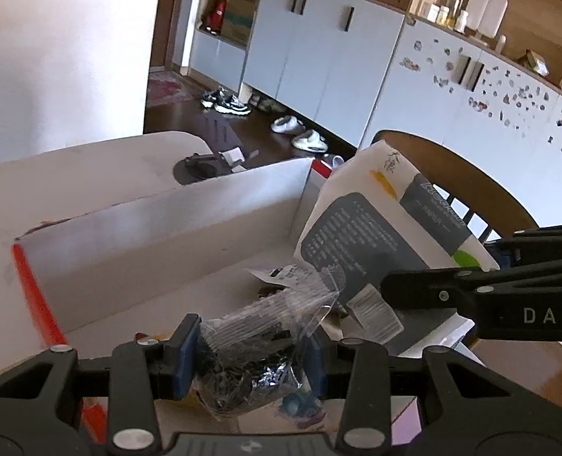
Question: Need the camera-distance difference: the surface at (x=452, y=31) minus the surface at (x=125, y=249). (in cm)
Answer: Around 129 cm

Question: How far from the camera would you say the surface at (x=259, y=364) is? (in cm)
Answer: Around 13 cm

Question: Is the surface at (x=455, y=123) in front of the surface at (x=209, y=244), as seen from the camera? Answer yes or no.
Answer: No

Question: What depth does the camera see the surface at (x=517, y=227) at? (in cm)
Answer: Around 66 cm

